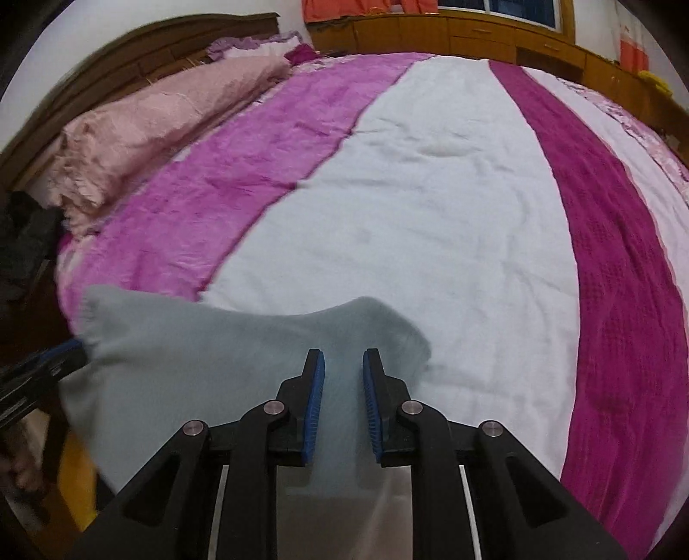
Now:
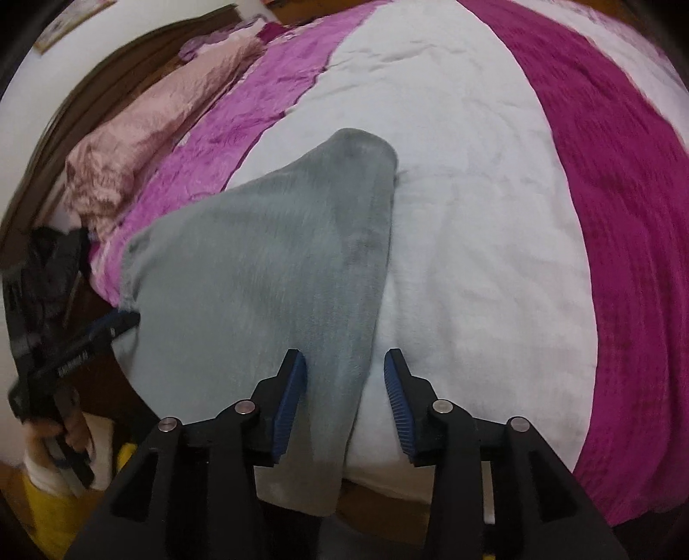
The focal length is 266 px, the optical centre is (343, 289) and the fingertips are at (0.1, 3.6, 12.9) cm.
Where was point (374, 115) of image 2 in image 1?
[402, 250]
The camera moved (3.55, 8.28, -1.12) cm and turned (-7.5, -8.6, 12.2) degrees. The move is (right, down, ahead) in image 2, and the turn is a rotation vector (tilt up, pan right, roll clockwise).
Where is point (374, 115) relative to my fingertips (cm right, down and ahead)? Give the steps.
Same point in image 1: (402, 250)
Lens distortion: too large to triangulate
Depth by eye ≈ 18.5 cm
Right of the camera ≈ 2.5 cm
Down from the camera ≈ -14.4 cm
From the fingertips = (right, down, depth) - fingertips = (2.5, -14.4, 18.5) - (0.1, 3.6, 12.9) = (2.4, -18.0, 5.6) cm
Between the fingers? no
